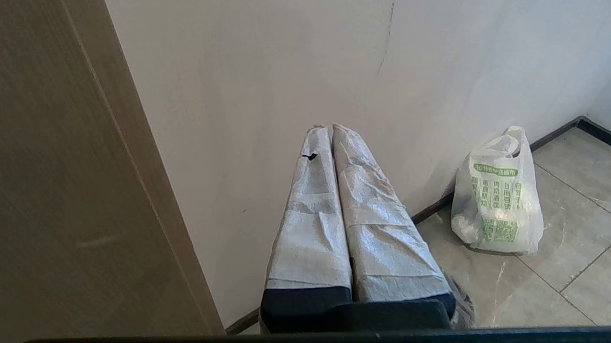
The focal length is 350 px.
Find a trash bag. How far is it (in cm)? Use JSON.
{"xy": [498, 198], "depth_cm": 97.4}
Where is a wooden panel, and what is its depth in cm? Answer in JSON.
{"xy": [35, 170], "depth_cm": 17.9}
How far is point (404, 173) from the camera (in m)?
0.836
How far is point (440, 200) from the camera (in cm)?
110.5
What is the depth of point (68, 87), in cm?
16.6
